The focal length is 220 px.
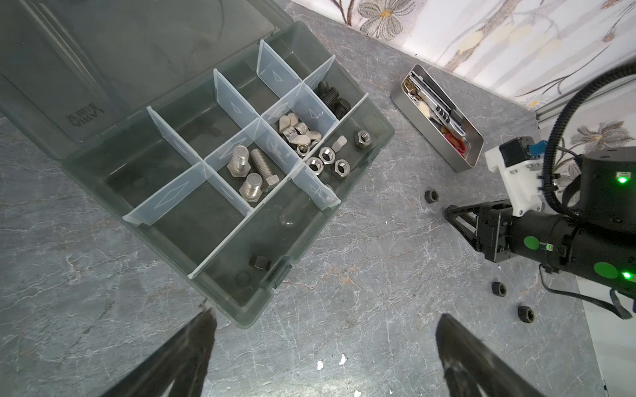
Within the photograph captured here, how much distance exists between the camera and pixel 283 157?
0.861ft

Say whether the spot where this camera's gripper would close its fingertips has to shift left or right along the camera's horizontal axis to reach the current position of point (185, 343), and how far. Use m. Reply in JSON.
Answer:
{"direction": "left", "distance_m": 0.047}

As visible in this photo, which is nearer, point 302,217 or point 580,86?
point 302,217

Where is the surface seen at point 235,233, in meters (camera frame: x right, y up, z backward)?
(-0.085, -0.033, -0.209)

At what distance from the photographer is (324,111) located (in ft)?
0.907

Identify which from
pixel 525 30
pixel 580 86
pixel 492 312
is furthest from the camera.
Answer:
pixel 580 86

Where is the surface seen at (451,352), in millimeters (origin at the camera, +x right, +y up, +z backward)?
(46, -54, -81)

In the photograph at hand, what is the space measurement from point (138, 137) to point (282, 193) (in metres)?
0.155

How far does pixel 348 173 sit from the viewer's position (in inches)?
12.43

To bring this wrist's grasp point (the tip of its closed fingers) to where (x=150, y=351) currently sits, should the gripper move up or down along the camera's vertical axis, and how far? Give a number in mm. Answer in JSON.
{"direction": "down", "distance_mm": 83}

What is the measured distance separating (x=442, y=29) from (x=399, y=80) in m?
0.148

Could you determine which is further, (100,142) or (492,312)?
(492,312)

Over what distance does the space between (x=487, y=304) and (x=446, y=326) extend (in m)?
0.399

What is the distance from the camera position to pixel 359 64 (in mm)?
397

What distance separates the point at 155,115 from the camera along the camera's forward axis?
197mm

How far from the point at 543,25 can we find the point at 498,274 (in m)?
0.480

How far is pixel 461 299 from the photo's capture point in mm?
364

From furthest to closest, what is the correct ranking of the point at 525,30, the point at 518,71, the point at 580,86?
1. the point at 580,86
2. the point at 518,71
3. the point at 525,30

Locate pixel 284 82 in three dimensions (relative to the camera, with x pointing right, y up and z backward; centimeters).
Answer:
(-5.2, 13.6, -28.5)

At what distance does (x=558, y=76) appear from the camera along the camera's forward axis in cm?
56.8

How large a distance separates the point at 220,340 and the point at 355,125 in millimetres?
317

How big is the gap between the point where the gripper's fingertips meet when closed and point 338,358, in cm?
21.9

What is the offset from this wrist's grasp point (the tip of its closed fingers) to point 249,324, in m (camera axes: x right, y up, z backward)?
(-0.066, -0.055, -0.102)

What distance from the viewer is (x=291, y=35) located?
31.0 cm

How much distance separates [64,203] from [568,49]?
0.902 meters

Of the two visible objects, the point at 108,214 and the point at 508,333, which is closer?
the point at 108,214

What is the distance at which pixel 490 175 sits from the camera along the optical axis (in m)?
0.474
